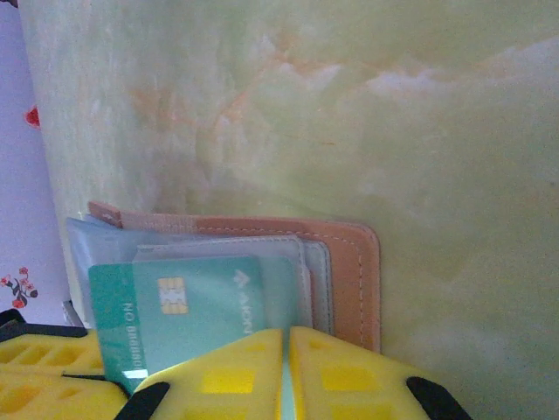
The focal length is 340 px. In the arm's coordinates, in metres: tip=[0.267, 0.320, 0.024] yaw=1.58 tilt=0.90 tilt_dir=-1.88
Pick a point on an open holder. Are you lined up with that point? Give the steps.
Open holder: pixel (355, 262)
Where the gripper would land, going straight down: (316, 330)
Error right in the picture ≈ 0.015 m
Error up in the picture ≈ 0.025 m
Picture right, in the arm's axes = (cos(yaw), sin(yaw)) = (cos(1.58), sin(1.58)) = (-0.009, 1.000)
Picture up, in the arm's axes = (-sin(yaw), cos(yaw)) = (-1.000, -0.009)
Move = error right * picture right + error up * picture up = 0.015 * (-0.009, 1.000) + 0.025 * (-1.000, -0.009) = (-0.025, 0.015) m
Target = tip + move = (0.267, 0.320) + (-0.025, 0.015) = (0.242, 0.335) m
Distance to move = sqrt((-0.025)^2 + 0.015^2) = 0.029 m
Lined up (within 0.02 m)? 0.029 >= 0.02, so no
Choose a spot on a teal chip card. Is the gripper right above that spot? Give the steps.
Teal chip card: pixel (175, 307)
Where the gripper would land, going straight down: (316, 330)
Error right in the picture ≈ -0.029 m
Error up in the picture ≈ 0.006 m
Picture right, in the arm's axes = (cos(yaw), sin(yaw)) = (cos(1.58), sin(1.58)) = (-0.009, 1.000)
Picture up, in the arm's axes = (-sin(yaw), cos(yaw)) = (-1.000, -0.009)
Move = error right * picture right + error up * picture up = -0.029 * (-0.009, 1.000) + 0.006 * (-1.000, -0.009) = (-0.006, -0.029) m
Target = tip + move = (0.267, 0.320) + (-0.006, -0.029) = (0.261, 0.291) m
Distance to move = sqrt((-0.006)^2 + (-0.029)^2) = 0.030 m
Lined up (within 0.02 m)? 0.030 >= 0.02, so no
